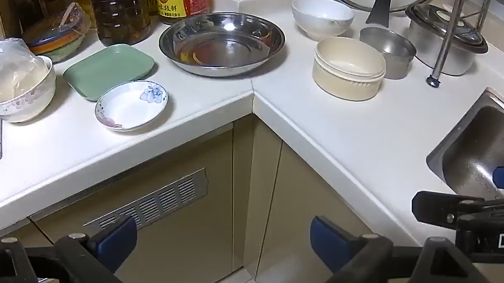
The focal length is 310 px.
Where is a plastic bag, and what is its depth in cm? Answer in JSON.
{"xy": [6, 69], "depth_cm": 36.0}
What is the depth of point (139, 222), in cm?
53.5
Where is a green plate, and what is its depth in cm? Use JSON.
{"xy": [119, 63], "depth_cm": 51.8}
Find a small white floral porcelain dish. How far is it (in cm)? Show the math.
Pixel: (130, 104)
Edges: (97, 119), (165, 90)
Size in the image = sqrt((165 - 97)^2 + (119 - 90)^2) = 74 px
True size ≈ 10.4 cm
Depth = focal length * true size / size in the image = 310 * 10.4 / 74 = 43.6 cm
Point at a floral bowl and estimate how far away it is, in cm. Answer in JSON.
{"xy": [28, 104], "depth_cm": 39.1}
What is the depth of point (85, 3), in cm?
60.6
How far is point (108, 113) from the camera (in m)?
0.418
